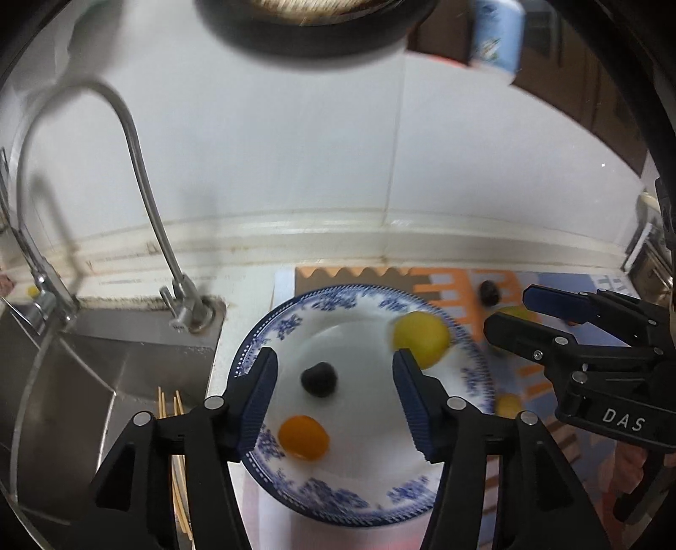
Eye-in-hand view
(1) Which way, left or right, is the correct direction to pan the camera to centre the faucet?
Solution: left
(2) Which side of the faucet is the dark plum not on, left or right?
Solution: left
